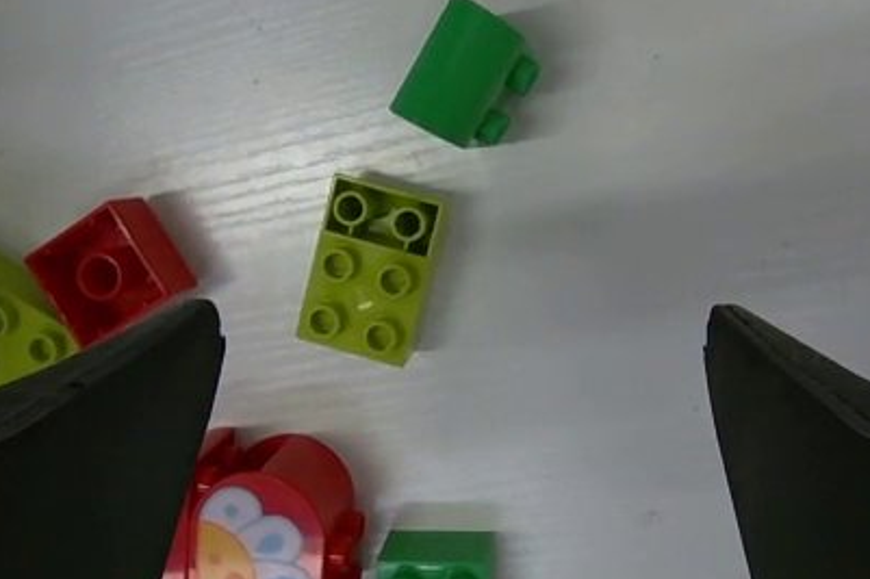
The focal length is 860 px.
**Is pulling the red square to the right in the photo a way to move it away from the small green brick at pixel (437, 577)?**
No

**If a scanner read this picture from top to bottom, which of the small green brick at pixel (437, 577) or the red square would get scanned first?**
The red square

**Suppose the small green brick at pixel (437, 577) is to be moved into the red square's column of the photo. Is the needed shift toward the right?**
No

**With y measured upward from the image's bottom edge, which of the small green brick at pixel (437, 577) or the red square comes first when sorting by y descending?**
The red square

